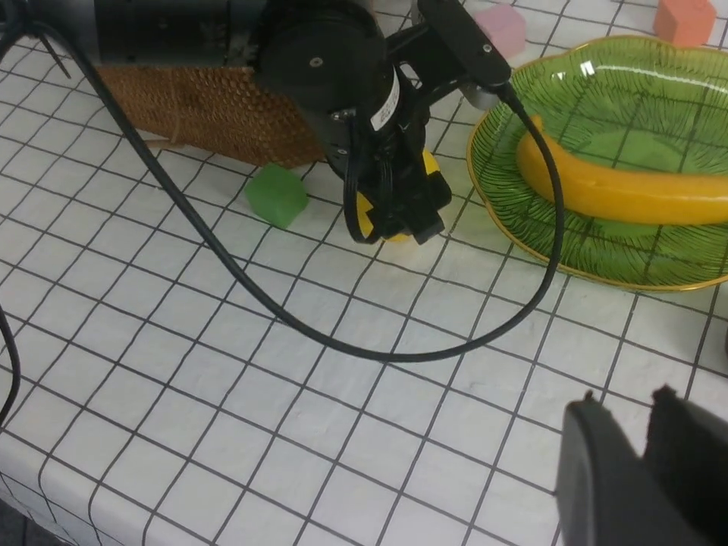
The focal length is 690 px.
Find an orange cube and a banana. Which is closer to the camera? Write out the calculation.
Orange cube: pixel (681, 27), depth ≈ 58.7 cm
Banana: pixel (610, 194), depth ≈ 50.5 cm
Compare the depths: 50.5 < 58.7
Answer: banana
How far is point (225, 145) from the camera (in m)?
0.626
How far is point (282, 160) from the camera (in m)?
0.610
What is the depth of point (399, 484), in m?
0.455
